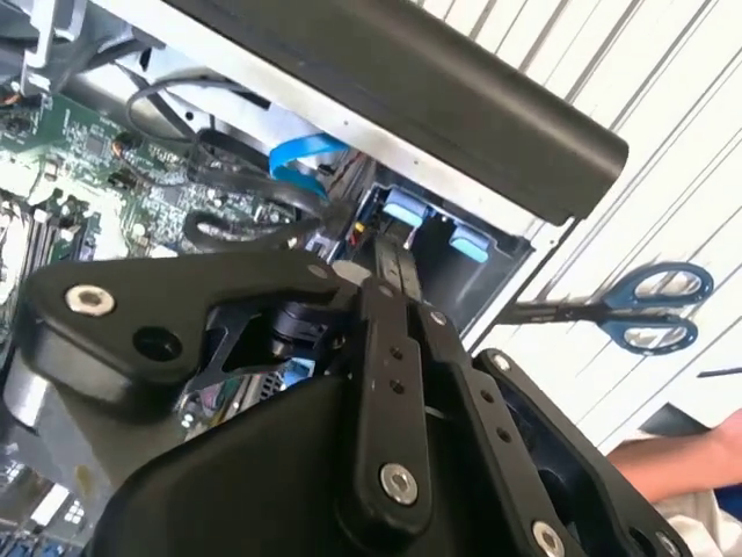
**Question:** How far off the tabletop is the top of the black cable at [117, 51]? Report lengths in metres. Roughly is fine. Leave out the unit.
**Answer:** 0.12

